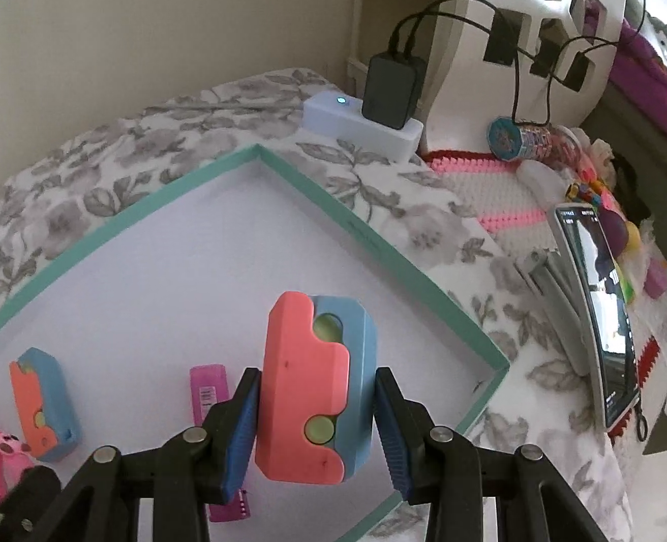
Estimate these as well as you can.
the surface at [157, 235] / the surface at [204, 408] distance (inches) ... 5
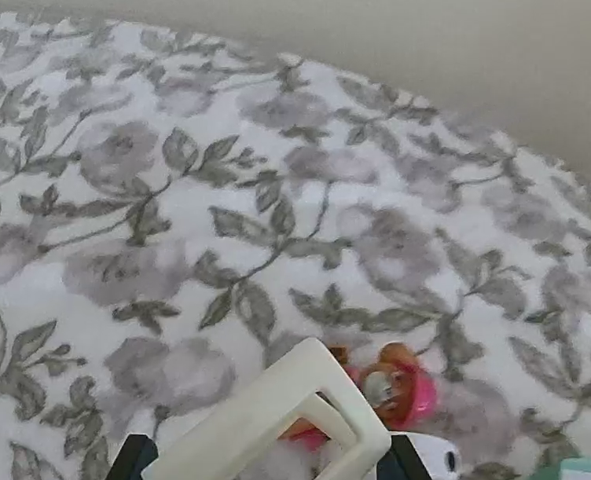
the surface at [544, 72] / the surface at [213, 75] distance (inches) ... 12
